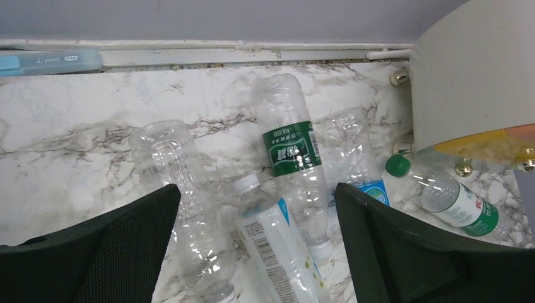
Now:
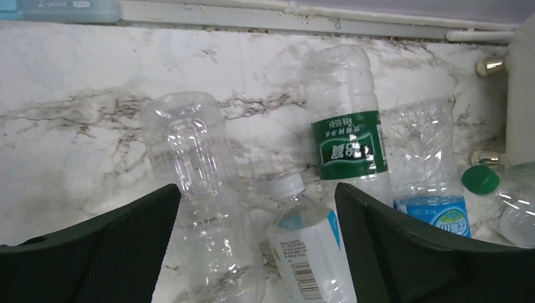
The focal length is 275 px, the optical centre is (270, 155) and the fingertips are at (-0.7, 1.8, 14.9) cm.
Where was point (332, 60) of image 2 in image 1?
[273, 85]
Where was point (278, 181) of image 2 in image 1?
[238, 181]
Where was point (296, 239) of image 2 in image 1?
[255, 221]
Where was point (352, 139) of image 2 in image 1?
[290, 143]
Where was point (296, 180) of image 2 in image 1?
[252, 178]
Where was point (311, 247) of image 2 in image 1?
[267, 226]
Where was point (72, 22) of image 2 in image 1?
[65, 72]
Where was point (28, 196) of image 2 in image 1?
[41, 211]
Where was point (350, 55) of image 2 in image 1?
[285, 82]
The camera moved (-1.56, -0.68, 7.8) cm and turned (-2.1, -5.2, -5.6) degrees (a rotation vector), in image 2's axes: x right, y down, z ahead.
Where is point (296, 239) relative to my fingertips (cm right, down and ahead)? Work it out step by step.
In image 1: (255, 221)
Lens distortion: small
Without the rotation = (255, 221) rotated by (2.1, 5.2, 5.6) degrees = (274, 210)
Parallax in y = 210 - 239 = -29 px
Pixels from centre = 210 - 155 = 55 px
Depth = (focal length * move down - pixels from centre * move ahead) / parallax = (275 * (-0.68) - 55 * 7.8) / (-29) = (-187 - 429) / (-29) = -616 / (-29) = 21.2 cm
Right of the camera ≈ 2.1 cm
Down from the camera ≈ 6.6 cm
Offset = (right, down, depth) - fingertips = (2.1, 6.6, 21.2) - (-0.7, 1.8, 14.9) = (2.8, 4.8, 6.3) cm
Is that point where the fingertips would close? no
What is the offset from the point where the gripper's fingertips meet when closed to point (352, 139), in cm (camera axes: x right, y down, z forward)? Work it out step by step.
In image 1: (290, 143)
Lens distortion: small
Without the rotation = (290, 143) rotated by (2.1, 5.2, 5.6) degrees = (317, 136)
Parallax in x = 317 - 352 = -35 px
Pixels from centre = 317 - 270 = 47 px
Depth = (focal length * move right - pixels from centre * move ahead) / parallax = (275 * (-1.56) - 47 * 7.8) / (-35) = (-429 - 366.6) / (-35) = -795.6 / (-35) = 22.7 cm
Right of the camera = (x - centre x) * depth / focal length = (352 - 270) * 22.7 / 275 = 6.8 cm
Down from the camera = (y - centre y) * depth / focal length = (139 - 155) * 22.7 / 275 = -1.3 cm
Offset = (right, down, depth) - fingertips = (6.8, -1.3, 22.7) - (-0.7, 1.8, 14.9) = (7.5, -3.1, 7.8) cm
Is that point where the fingertips would close? no
